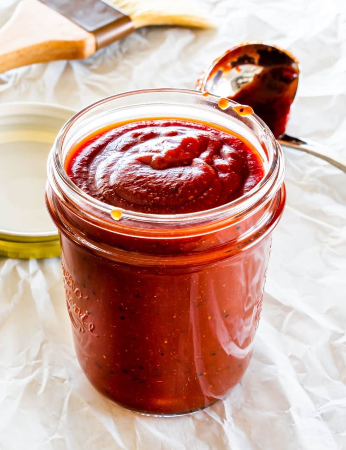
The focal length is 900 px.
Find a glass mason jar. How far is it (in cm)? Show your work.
Position in the image: (164, 269)
Opposite edges: (164, 414), (166, 89)
Span in the image = √((166 − 164)² + (414 − 89)²) = 325 px
True span ≈ 11.6 cm
Distance = focal length × true span ÷ span in the image = 900 × 11.6 ÷ 325 = 32.1 cm
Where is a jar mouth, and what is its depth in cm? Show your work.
Position in the image: (204, 215)
Opposite edges: (47, 165), (283, 164)
Span in the image = √((283 − 47)² + (165 − 164)²) = 236 px
True span ≈ 8.1 cm
Distance = focal length × true span ÷ span in the image = 900 × 8.1 ÷ 236 = 30.9 cm
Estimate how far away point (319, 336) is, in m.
0.393
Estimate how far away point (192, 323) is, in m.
0.318
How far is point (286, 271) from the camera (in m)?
0.423
